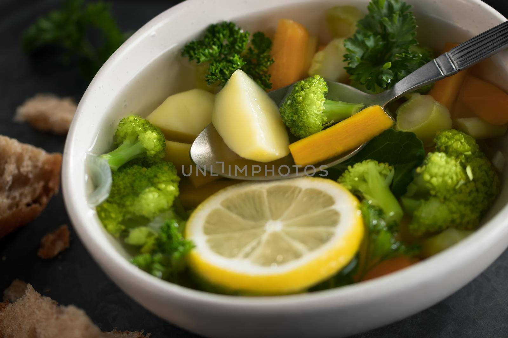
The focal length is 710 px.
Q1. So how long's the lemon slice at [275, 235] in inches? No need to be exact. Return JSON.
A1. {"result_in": 2}

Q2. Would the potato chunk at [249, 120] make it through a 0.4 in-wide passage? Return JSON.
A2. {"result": false}

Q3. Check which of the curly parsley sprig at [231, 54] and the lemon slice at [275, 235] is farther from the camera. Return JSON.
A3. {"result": "curly parsley sprig"}

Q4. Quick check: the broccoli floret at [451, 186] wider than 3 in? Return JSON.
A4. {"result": false}

